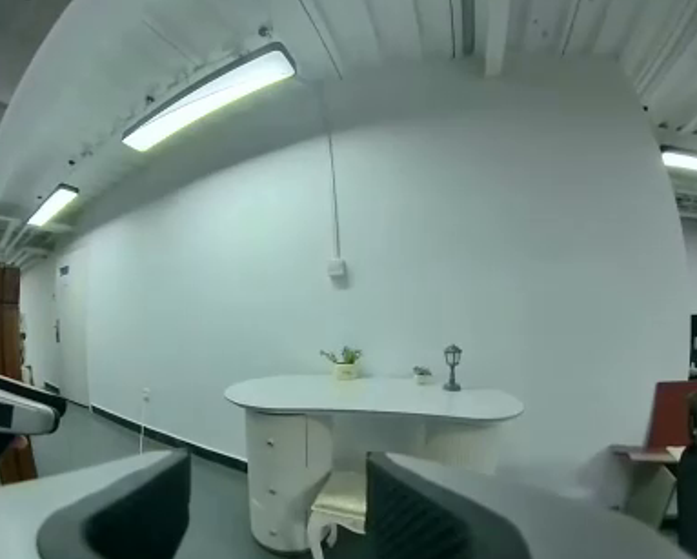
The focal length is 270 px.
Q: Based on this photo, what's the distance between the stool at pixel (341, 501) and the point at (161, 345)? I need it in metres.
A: approx. 1.93 m
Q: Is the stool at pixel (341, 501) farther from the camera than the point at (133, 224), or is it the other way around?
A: the point at (133, 224)
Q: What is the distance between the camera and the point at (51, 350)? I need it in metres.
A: approx. 2.50 m
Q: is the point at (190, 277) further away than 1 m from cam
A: yes
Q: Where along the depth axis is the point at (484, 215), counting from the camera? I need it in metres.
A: approx. 1.49 m
